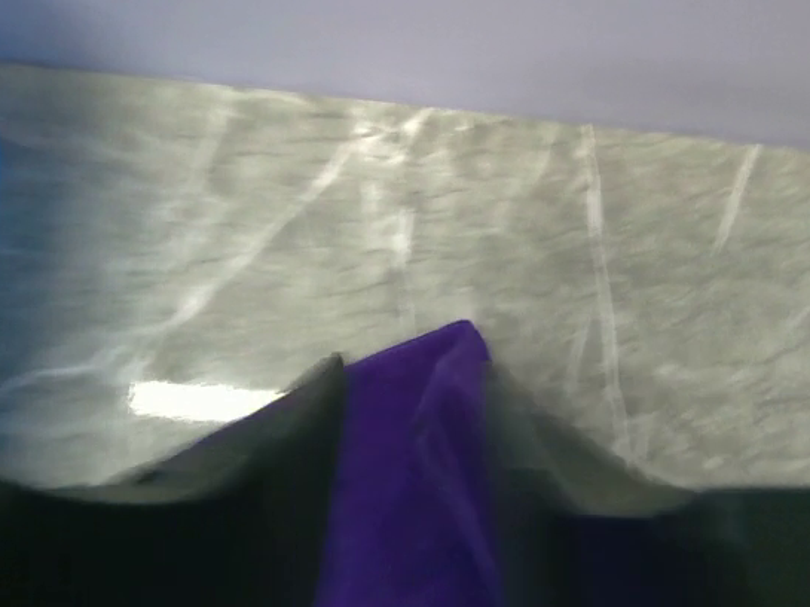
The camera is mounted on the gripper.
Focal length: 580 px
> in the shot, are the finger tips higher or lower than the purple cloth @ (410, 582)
Higher
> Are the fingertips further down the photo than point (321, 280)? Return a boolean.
True
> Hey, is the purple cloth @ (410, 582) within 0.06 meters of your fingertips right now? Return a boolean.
False
